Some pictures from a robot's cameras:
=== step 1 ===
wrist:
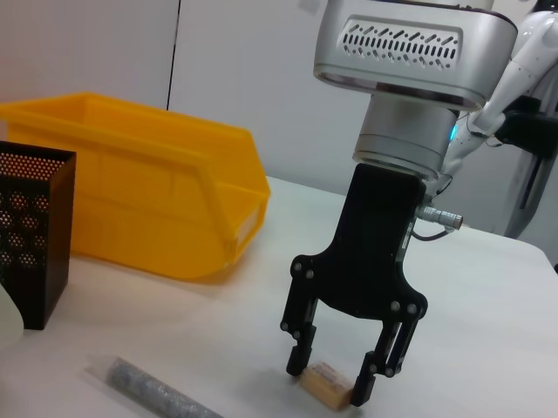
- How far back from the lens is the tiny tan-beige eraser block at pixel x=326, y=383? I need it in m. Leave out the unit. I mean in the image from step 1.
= 0.349
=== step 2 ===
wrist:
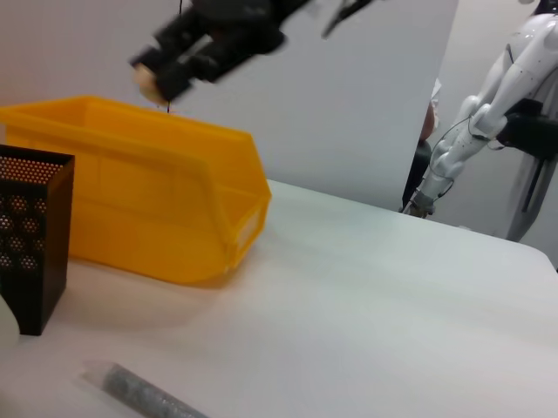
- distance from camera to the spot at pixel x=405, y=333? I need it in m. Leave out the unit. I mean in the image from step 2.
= 0.464
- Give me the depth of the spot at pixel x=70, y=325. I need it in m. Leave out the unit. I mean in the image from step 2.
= 0.380
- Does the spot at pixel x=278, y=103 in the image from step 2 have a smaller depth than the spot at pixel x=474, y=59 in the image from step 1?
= Nope
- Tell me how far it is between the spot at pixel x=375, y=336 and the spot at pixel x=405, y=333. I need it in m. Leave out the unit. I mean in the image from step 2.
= 0.033
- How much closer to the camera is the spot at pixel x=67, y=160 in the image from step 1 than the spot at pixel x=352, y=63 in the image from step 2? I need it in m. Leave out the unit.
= 0.436
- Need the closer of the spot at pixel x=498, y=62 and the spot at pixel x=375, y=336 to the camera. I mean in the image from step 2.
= spot at pixel x=375, y=336
